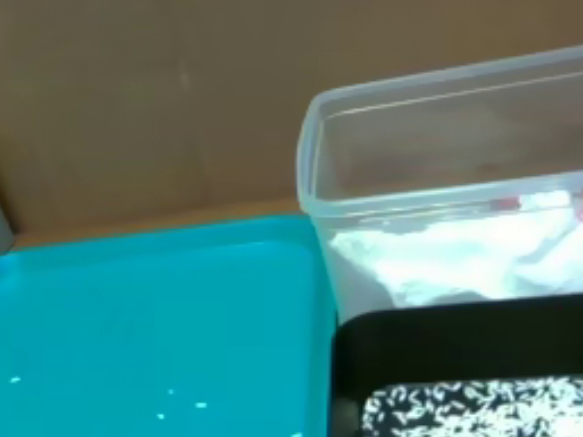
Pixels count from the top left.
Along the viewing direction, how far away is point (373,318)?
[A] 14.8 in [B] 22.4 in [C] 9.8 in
[A] 14.8 in
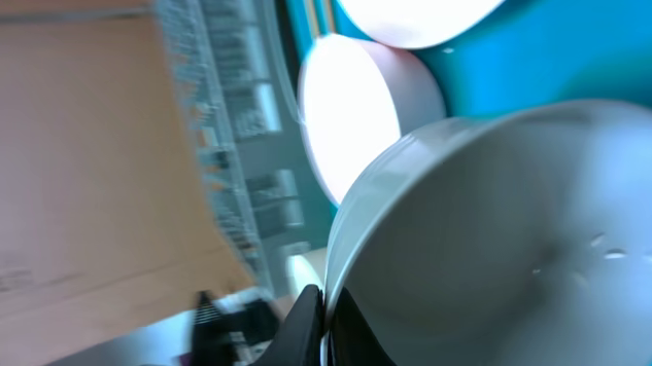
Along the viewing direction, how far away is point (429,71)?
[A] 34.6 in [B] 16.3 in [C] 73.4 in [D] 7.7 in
[D] 7.7 in
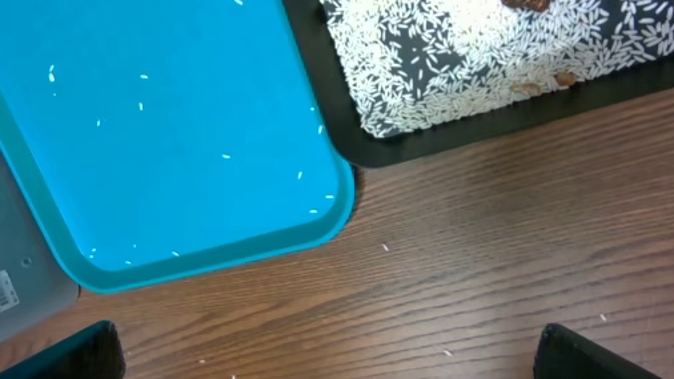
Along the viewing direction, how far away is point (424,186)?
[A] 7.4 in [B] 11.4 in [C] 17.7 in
[B] 11.4 in
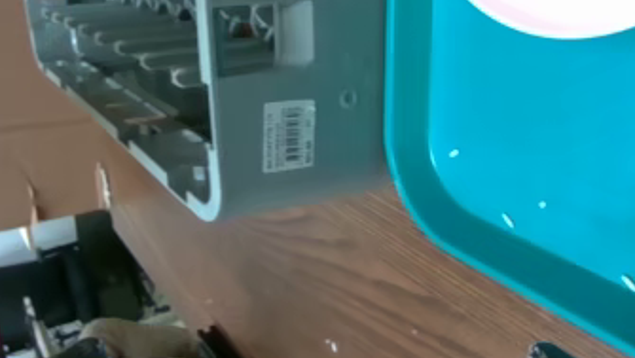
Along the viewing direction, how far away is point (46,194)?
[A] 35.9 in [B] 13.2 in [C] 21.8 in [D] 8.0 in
[A] 35.9 in
